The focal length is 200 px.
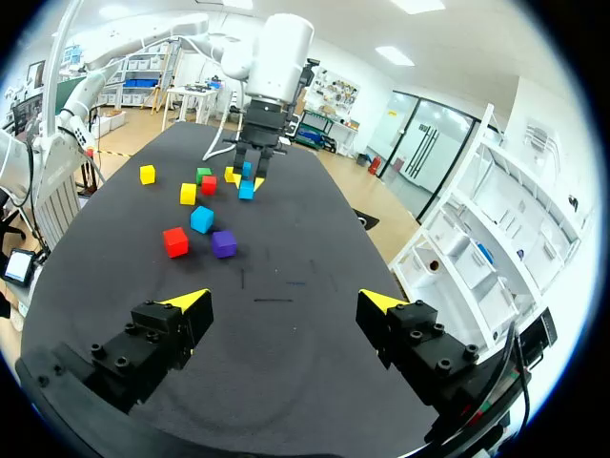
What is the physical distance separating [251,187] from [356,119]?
4710 mm

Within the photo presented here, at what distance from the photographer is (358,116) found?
4.133m

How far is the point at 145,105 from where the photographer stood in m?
2.960

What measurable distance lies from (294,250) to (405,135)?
4.525 metres

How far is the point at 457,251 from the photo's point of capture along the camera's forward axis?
1064mm

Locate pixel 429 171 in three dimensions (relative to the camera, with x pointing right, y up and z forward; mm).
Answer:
(2553, 948, 3042)

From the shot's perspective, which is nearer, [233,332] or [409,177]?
[233,332]

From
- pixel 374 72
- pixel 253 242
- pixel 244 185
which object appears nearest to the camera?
pixel 253 242

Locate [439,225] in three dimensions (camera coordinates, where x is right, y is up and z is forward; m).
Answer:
(1.058, -0.025, 1.165)

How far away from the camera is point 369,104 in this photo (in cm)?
395.4

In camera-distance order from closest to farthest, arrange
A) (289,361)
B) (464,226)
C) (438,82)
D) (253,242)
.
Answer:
1. (289,361)
2. (253,242)
3. (464,226)
4. (438,82)

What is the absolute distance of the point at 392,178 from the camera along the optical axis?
3963 millimetres

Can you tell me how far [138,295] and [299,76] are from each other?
0.452 m

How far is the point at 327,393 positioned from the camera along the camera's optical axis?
0.181m

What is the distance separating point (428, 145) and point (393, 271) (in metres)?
2.979

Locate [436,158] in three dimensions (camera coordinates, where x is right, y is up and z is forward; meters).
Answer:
(2.652, 1.168, 2.895)

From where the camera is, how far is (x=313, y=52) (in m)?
3.058

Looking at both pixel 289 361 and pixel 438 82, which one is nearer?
pixel 289 361

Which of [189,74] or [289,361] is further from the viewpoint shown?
[189,74]

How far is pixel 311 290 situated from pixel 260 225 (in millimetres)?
160

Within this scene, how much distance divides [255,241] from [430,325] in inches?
12.47

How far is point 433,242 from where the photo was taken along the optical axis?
3.933 feet

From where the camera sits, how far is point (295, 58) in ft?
0.920
